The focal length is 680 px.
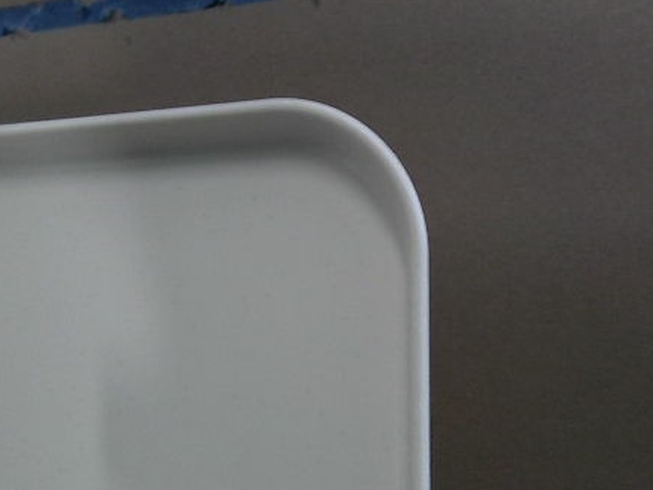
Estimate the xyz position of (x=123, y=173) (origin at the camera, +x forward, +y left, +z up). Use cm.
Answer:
(20.2, 5.8, 2.0)

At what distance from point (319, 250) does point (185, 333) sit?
4.4 cm

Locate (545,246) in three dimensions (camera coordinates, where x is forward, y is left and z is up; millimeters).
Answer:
(191, -62, 0)

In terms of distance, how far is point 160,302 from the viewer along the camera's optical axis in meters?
0.194

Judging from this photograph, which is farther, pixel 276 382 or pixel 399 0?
pixel 399 0

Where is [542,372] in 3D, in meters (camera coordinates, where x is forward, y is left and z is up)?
(0.189, -0.061, -0.036)

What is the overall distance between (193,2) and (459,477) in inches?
6.65

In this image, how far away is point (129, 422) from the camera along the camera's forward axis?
19.2cm

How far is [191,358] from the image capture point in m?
0.190

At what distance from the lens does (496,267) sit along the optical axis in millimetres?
194

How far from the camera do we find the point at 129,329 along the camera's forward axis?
19.5cm

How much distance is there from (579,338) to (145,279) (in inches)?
4.83

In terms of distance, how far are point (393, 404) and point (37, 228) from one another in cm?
11.6

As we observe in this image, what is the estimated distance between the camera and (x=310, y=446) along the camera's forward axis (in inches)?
7.06

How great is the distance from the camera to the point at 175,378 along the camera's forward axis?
190mm

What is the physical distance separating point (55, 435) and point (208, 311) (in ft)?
0.189

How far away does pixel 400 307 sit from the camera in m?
0.181

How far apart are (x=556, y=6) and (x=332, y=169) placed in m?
0.078

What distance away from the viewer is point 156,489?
187 millimetres

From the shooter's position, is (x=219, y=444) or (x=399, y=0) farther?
(x=399, y=0)
